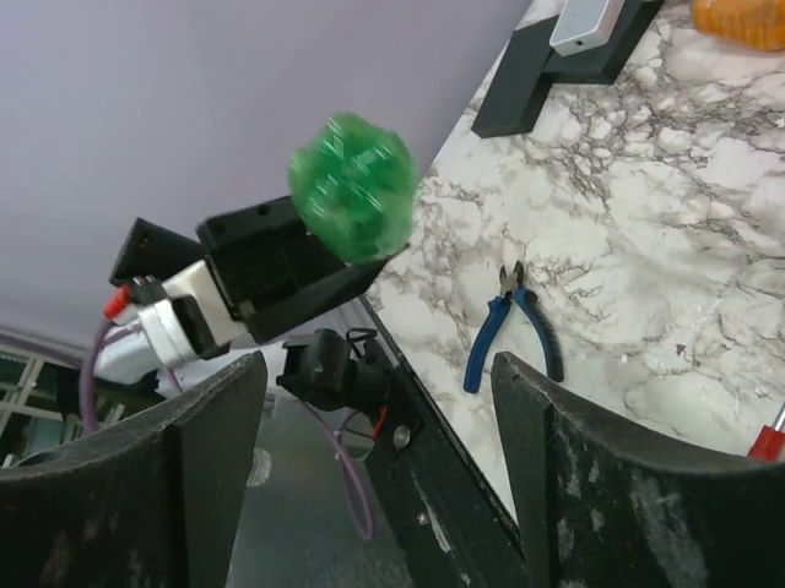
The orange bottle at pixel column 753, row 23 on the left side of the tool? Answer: No
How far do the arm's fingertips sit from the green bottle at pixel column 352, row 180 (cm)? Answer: Around 9.9 centimeters
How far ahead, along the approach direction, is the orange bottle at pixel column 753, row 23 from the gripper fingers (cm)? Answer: Around 33.5 centimeters
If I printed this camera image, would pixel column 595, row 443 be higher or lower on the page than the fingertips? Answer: Lower
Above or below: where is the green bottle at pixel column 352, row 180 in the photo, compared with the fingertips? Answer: Above
